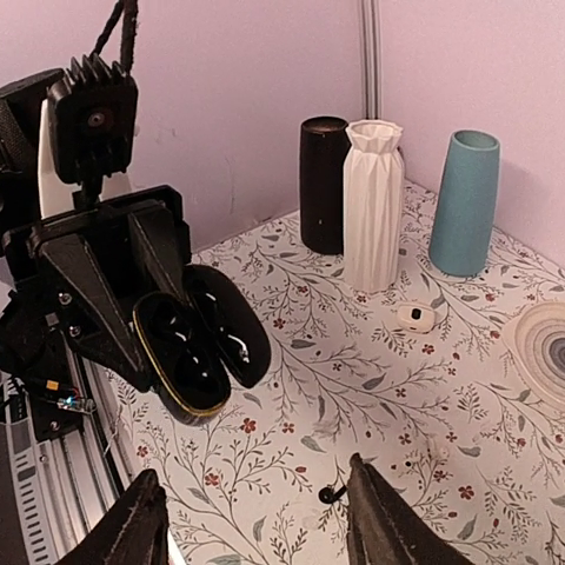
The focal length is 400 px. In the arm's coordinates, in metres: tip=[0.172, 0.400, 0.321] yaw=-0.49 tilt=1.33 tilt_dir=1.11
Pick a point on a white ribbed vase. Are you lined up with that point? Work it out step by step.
White ribbed vase: pixel (373, 167)
Going straight down, the gripper lands: below the image
Gap right in the image ≈ 0.136 m
Gap up in the image ≈ 0.392 m
Image right, in the arm's axes = (cos(yaw), sin(yaw)) = (cos(-0.49), sin(-0.49)) = (0.882, -0.471)
Image up, in the arm's axes = (-sin(yaw), cos(yaw)) = (0.471, 0.882)
Move = gap right · image right + gap up · image up = 0.136 · (0.882, -0.471) + 0.392 · (0.471, 0.882) = (0.305, 0.282) m
New position = tip + move = (0.172, 0.400) + (0.305, 0.282) = (0.477, 0.682) m
Length of the move = √(0.305² + 0.282²) = 0.415 m
Lined up (within 0.02 m)? 0.415 ≥ 0.02, so no
